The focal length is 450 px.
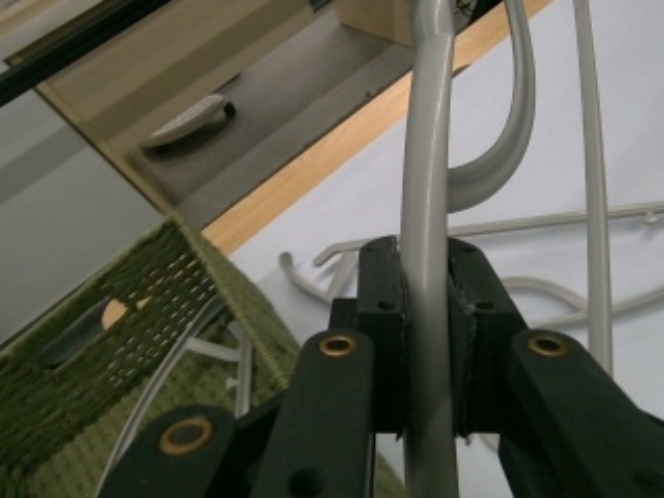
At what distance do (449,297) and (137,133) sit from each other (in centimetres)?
148.4

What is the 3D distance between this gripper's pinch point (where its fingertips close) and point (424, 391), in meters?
0.034

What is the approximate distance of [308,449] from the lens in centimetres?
5.3

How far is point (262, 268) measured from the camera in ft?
1.544

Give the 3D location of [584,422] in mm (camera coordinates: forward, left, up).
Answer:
(53, -32, -22)

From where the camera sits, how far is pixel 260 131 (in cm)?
179.4

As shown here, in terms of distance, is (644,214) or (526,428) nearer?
(526,428)

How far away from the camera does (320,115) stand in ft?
5.606

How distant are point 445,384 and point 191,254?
1.150 feet

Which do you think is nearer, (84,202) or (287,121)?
(84,202)

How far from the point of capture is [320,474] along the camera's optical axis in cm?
5.0

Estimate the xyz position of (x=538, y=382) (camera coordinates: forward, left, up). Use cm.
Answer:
(6.1, -2.9, -1.9)

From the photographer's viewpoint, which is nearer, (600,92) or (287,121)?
(600,92)

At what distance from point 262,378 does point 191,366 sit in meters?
0.076

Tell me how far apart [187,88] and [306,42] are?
3.009 ft

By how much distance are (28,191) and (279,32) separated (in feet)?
2.899

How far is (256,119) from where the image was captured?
1866 millimetres

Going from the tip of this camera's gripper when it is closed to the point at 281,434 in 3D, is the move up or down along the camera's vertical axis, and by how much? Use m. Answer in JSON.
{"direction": "down", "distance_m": 0.016}

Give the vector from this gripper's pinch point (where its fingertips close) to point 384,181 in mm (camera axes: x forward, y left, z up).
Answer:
(372, -38, 79)

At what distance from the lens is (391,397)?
0.079m

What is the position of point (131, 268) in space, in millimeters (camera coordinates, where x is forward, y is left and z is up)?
(380, 162, -16)

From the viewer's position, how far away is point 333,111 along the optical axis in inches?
66.83

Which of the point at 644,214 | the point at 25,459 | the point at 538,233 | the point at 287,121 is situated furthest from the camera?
the point at 287,121

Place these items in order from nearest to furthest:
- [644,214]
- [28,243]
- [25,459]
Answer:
[644,214], [25,459], [28,243]

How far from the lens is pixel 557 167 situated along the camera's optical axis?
0.410m

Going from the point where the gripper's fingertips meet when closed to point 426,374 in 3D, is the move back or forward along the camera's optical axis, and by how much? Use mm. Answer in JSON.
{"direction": "back", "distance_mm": 27}

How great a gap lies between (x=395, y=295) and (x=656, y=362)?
0.294 metres
